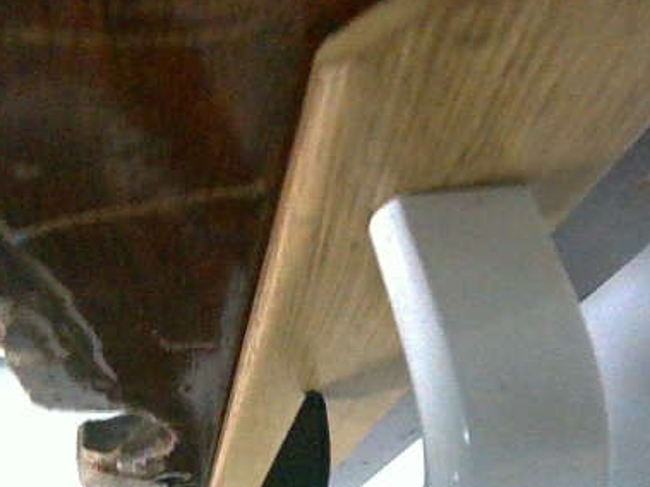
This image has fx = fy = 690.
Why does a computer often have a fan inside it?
A fan moves air over the hot parts so they don't overheat.
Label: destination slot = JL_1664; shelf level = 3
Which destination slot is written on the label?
Slot JL_1664
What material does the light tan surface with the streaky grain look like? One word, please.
Wood
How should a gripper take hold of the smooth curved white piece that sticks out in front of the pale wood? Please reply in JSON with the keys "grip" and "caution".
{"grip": "close the fingers on its two opposite sides", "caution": "squeeze gently, since the glossy surface may be slippery, and avoid scraping the wood beside it"}
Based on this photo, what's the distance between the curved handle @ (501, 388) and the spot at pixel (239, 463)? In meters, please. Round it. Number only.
0.08
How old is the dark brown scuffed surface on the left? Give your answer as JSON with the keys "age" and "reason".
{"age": null, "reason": "the photo shows scuffs and marks but can't tell how old the surface is"}
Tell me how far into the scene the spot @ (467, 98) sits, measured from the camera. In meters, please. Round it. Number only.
0.05
